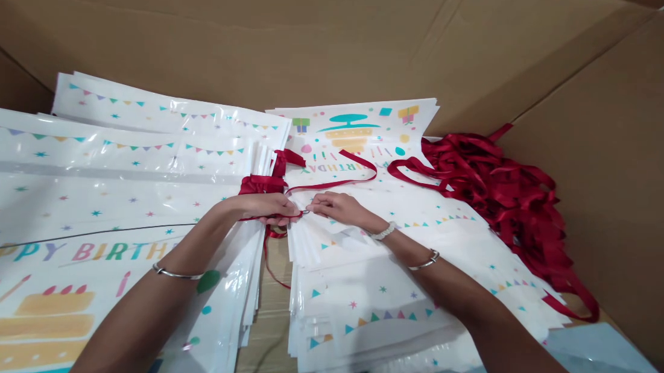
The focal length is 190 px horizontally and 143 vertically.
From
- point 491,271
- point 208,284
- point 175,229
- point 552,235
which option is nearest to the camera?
point 208,284

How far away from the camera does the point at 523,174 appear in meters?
0.484

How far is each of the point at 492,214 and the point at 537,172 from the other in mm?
178

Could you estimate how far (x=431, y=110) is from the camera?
47.7 centimetres

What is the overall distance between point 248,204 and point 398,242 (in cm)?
24.4

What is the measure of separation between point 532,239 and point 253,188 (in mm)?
592

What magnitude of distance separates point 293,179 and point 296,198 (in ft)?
0.220

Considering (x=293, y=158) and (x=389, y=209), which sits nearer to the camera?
(x=389, y=209)

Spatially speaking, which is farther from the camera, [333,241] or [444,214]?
[444,214]

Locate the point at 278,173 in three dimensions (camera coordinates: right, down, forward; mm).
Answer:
(-118, -39, 408)

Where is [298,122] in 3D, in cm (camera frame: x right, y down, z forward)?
(-8.7, -21.7, 47.9)

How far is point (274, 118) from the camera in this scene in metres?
0.405

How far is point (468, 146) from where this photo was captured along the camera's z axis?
52.1 cm

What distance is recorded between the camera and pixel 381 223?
0.322 meters

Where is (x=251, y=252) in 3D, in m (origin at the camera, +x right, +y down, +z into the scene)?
(-0.135, 0.145, 0.310)

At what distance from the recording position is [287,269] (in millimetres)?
324

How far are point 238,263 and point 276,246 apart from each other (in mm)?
72

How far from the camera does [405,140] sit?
0.560 meters

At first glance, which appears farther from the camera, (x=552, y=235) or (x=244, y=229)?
(x=552, y=235)

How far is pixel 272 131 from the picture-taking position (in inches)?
15.65

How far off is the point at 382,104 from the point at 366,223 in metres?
0.374

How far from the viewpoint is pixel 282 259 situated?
331mm

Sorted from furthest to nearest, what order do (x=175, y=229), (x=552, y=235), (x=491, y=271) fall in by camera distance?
(x=552, y=235)
(x=491, y=271)
(x=175, y=229)
